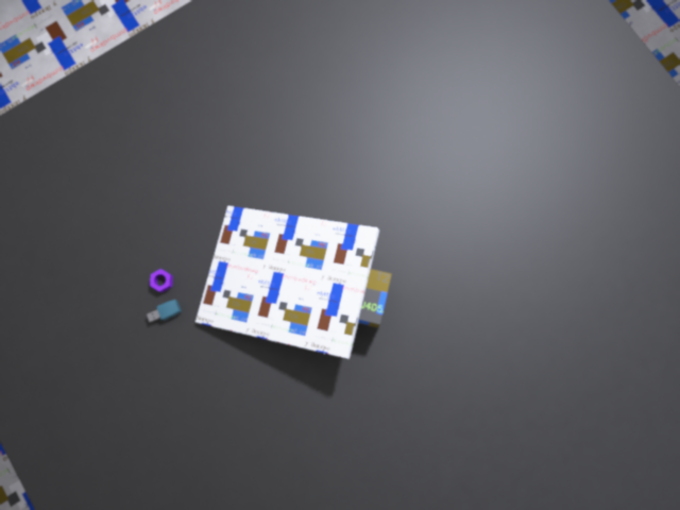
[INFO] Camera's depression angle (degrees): 79
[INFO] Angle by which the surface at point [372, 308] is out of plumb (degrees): 90
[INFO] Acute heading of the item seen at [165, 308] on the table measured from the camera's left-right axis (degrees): 24
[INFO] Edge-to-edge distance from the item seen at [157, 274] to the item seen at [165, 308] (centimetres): 1.3
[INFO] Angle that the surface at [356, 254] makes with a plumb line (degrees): 72
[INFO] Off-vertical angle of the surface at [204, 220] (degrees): 90
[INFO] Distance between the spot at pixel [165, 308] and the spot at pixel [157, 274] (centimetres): 3.5
